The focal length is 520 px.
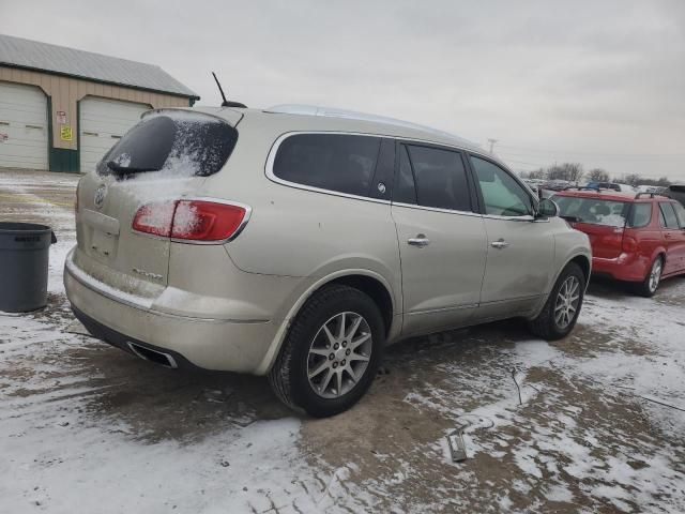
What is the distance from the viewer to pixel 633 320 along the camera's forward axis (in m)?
6.33

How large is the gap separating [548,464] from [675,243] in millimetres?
6990

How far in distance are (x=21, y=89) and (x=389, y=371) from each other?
75.5ft

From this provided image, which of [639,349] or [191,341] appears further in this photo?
[639,349]

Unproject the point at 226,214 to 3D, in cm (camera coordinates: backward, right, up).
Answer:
(-255, -57, 21)

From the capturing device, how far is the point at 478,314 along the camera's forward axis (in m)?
4.16

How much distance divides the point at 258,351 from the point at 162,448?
2.32 feet

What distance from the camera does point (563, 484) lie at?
274 cm

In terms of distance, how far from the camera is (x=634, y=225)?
7.41 metres

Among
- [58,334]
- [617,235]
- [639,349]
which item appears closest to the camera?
[58,334]

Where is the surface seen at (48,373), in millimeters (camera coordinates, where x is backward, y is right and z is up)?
(-3469, -1954, -772)

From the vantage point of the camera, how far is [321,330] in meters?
3.01

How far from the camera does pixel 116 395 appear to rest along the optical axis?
3.25m

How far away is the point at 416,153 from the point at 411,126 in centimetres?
26

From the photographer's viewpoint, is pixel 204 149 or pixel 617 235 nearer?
pixel 204 149

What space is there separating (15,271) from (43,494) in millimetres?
2782

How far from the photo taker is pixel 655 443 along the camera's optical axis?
327 cm

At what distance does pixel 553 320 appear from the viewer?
5.03m

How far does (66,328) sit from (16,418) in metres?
1.53

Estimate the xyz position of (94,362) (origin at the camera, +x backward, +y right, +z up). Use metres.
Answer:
(-3.70, -1.76, -0.75)

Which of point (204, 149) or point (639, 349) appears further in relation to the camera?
point (639, 349)

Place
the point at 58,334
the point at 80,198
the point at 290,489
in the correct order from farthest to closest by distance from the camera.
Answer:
1. the point at 58,334
2. the point at 80,198
3. the point at 290,489

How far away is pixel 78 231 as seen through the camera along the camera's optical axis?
3289 mm
